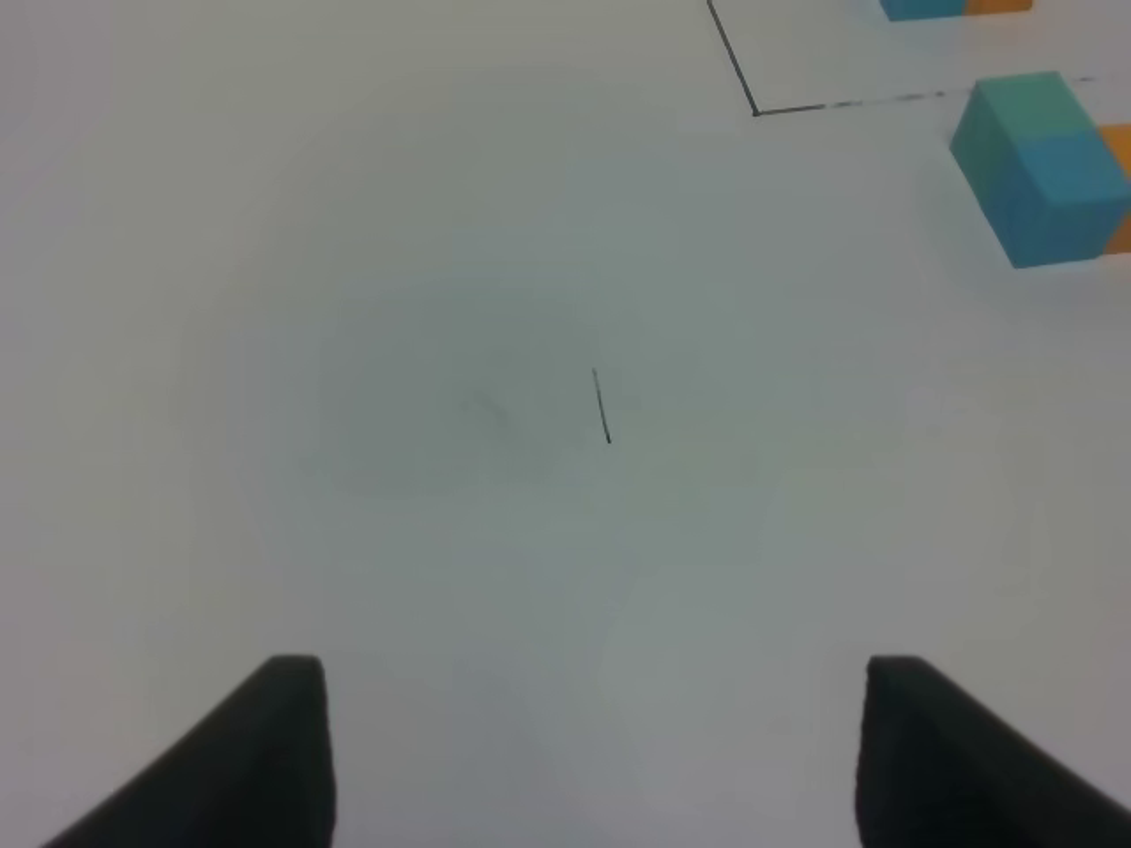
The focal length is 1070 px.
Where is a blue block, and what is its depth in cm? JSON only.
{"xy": [1057, 204], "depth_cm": 41.8}
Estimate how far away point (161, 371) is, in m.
0.409
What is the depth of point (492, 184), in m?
0.466
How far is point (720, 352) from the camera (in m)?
0.419
